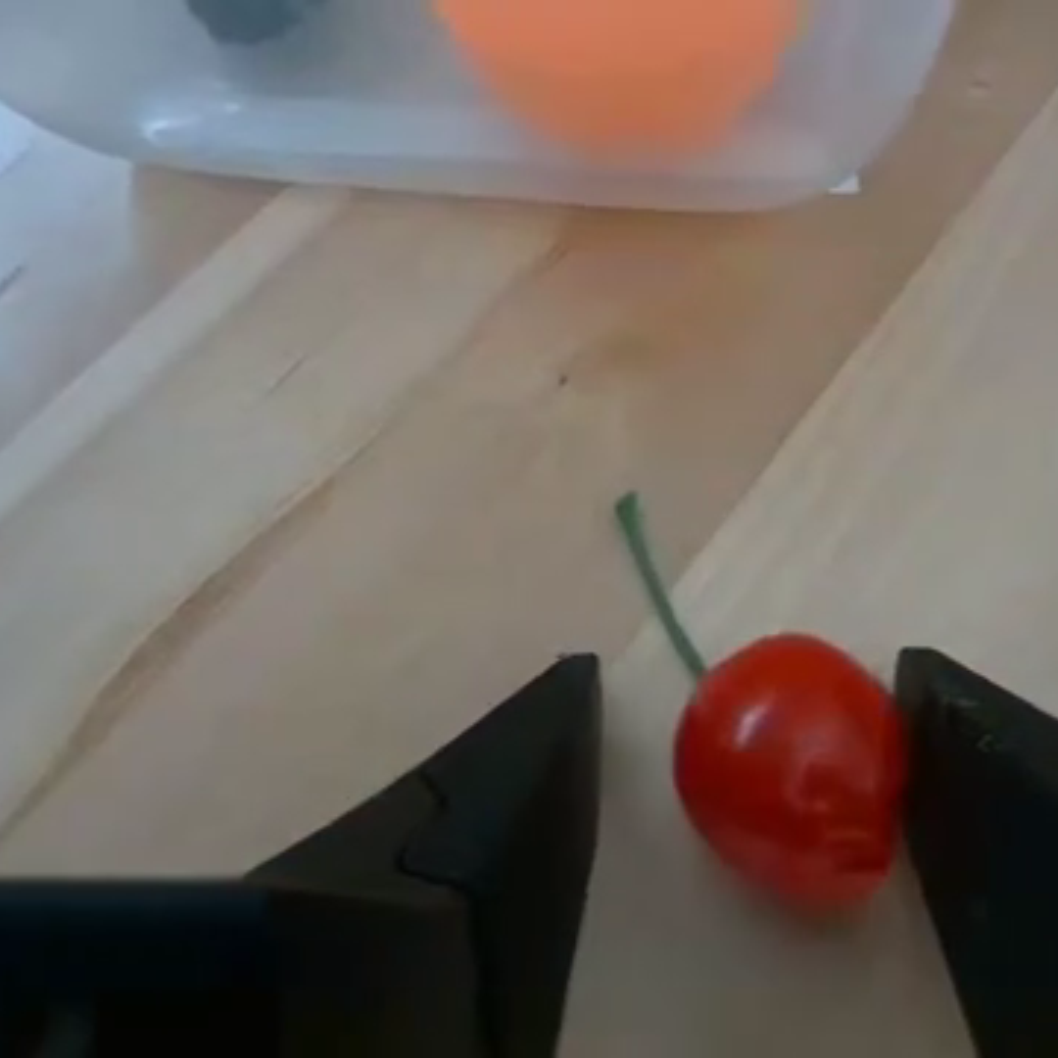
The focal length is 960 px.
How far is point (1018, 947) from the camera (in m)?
0.07
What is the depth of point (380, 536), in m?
0.12
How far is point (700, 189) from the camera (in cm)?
14.0
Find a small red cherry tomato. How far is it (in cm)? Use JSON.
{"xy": [792, 736], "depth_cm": 8.8}
